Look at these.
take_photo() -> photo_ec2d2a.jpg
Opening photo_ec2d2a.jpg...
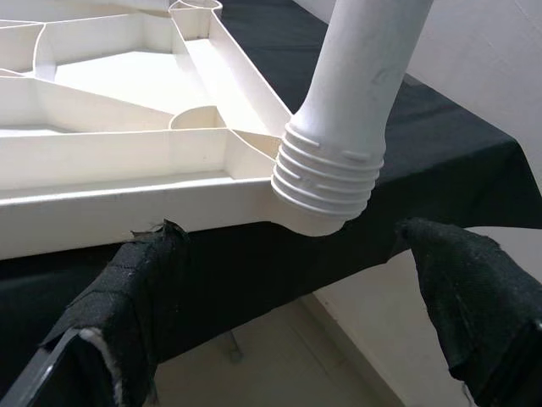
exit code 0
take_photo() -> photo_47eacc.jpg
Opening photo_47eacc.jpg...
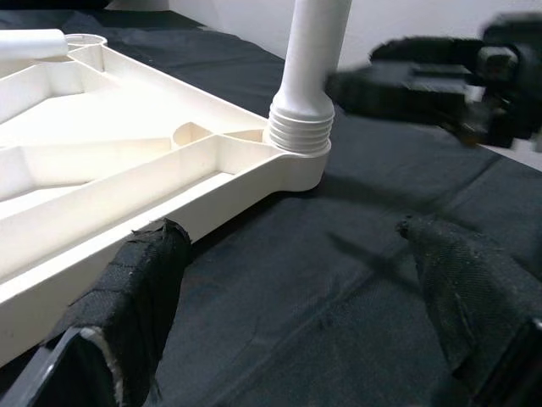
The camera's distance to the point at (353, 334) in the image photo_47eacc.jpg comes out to 7 in.
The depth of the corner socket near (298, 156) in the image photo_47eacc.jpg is 11 in.
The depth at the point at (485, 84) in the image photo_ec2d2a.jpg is 19 in.
